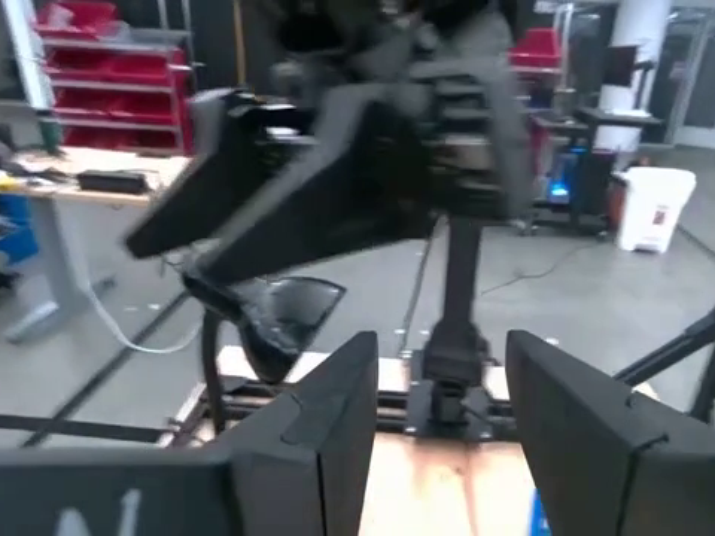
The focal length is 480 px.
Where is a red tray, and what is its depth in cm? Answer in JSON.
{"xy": [72, 64], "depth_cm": 409.3}
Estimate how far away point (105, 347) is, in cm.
228.4
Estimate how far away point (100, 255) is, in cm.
314.4
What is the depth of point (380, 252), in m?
3.532
